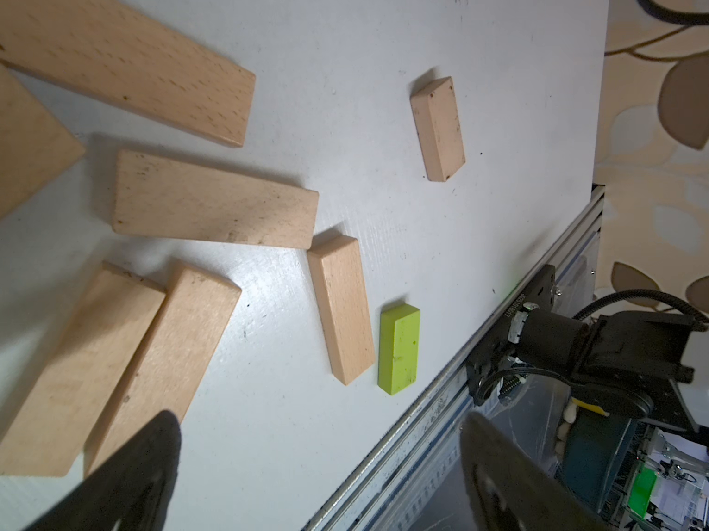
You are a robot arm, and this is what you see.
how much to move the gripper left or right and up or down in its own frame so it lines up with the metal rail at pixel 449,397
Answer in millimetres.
right by 133 / down by 179
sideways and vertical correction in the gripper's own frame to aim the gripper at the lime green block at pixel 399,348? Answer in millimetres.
right by 59 / down by 74
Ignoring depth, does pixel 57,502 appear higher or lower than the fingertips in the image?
lower
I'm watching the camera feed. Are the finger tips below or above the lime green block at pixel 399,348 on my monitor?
below
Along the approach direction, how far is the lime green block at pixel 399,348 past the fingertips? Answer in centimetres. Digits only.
11.2
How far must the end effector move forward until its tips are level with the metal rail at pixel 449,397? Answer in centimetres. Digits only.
15.8
